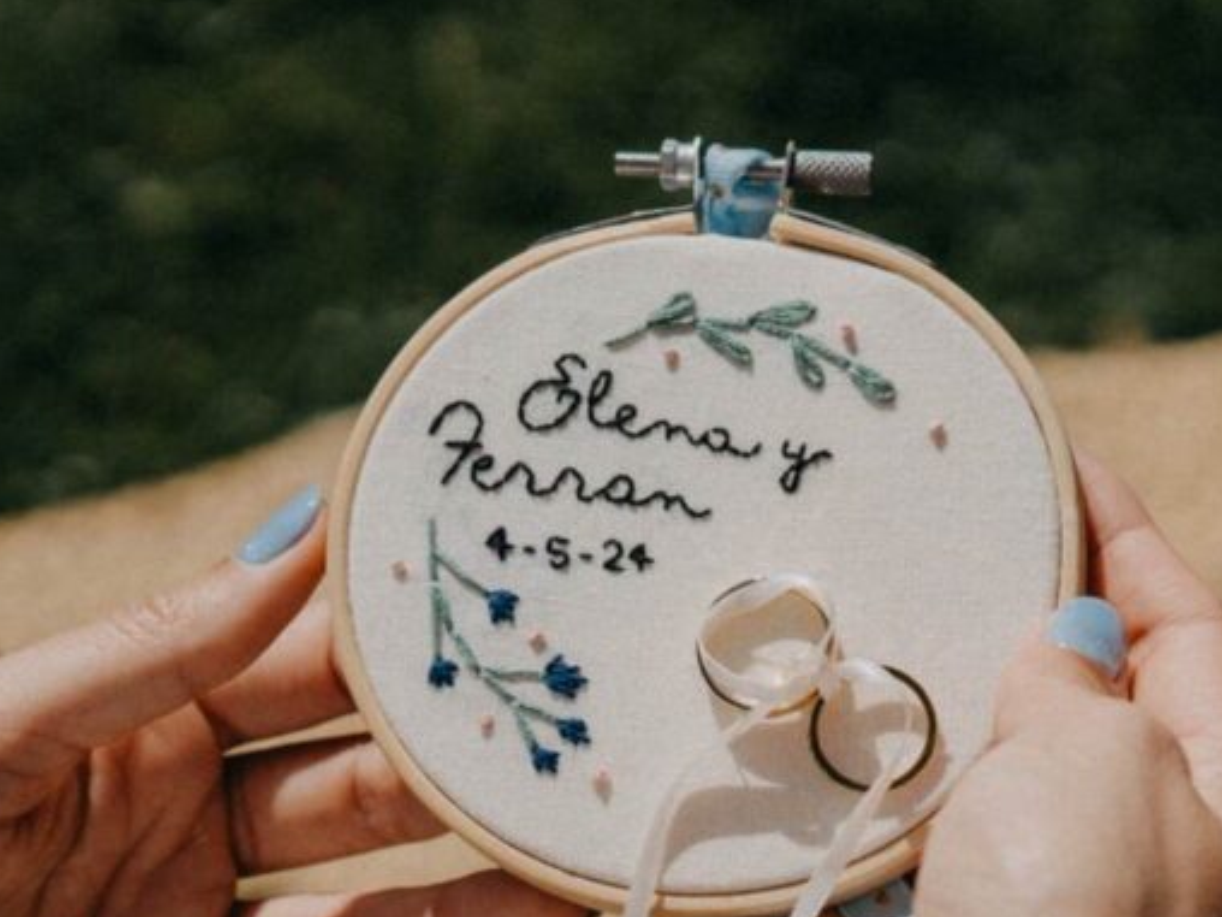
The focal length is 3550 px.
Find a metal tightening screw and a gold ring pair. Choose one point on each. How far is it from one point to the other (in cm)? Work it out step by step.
Metal tightening screw: pixel (780, 169), depth ≈ 53.7 cm
Gold ring pair: pixel (821, 703), depth ≈ 52.8 cm
Gap in the image plane ≈ 8.1 cm
Depth gap = 53.7 − 52.8 = 0.9 cm
Total distance = √(gap in the image plane² + depth gap²) = √(8.1² + 0.9²) = 8.1 cm
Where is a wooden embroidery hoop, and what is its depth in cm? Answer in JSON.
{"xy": [571, 246], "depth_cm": 54.5}
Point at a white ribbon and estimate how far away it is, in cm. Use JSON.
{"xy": [754, 708], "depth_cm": 52.5}
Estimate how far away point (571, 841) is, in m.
0.532
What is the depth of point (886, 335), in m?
0.537
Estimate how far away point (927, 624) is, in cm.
53.0
